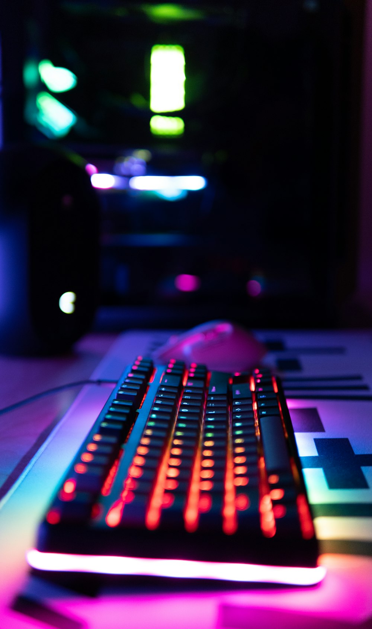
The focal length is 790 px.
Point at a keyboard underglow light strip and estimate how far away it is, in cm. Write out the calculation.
Pixel: (175, 568)
Edge pixels: (27, 558), (323, 576)
Span in pixels = √((323 - 27)² + (576 - 558)²) = 297 px
Actual span ≈ 14.8 cm
Distance = focal length × actual span / span in pixels = 790 × 14.8 / 297 = 39.4 cm
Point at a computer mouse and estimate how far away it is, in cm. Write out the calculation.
Pixel: (214, 347)
Edge pixels: (155, 350), (264, 347)
Span in pixels = √((264 - 155)² + (350 - 347)²) = 109 px
Actual span ≈ 10.1 cm
Distance = focal length × actual span / span in pixels = 790 × 10.1 / 109 = 73.2 cm
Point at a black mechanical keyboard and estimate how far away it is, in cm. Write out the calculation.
Pixel: (186, 482)
Edge pixels: (53, 500), (300, 467)
Span in pixels = √((300 - 53)² + (500 - 467)²) = 249 px
Actual span ≈ 13.2 cm
Distance = focal length × actual span / span in pixels = 790 × 13.2 / 249 = 41.9 cm
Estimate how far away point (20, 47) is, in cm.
93.8
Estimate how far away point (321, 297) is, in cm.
96.4
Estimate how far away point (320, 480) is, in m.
0.481
